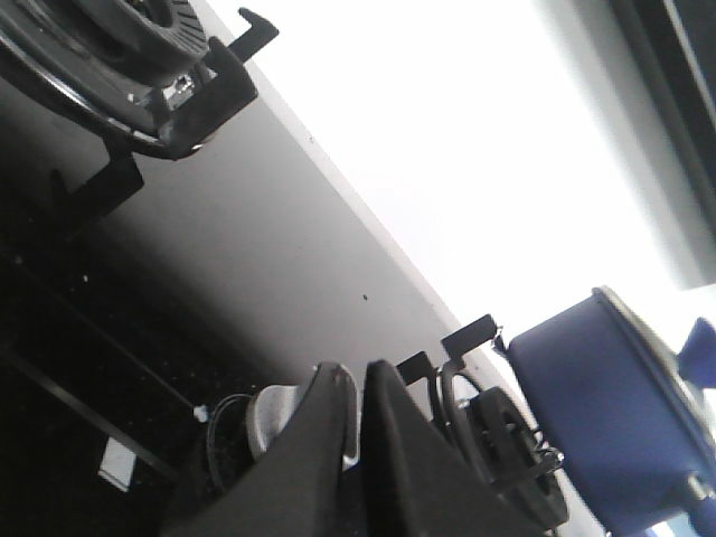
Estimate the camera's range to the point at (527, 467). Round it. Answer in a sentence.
The distance between the lens and the point at (527, 467) is 0.38 m.
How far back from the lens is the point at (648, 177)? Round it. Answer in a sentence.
From the lens, the point at (648, 177) is about 0.62 m away.
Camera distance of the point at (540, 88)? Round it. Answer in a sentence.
From the viewpoint of this photo, the point at (540, 88) is 0.57 m away.
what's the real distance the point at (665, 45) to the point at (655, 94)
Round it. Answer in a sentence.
Taking depth into account, the point at (665, 45) and the point at (655, 94) are 0.08 m apart.
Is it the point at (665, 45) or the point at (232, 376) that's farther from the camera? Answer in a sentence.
Comparing how far the point at (665, 45) and the point at (232, 376) are from the camera, the farther is the point at (665, 45).
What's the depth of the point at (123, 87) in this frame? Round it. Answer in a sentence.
Looking through the camera, the point at (123, 87) is about 0.26 m away.
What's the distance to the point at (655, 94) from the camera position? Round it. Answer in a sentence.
The point at (655, 94) has a depth from the camera of 0.57 m.
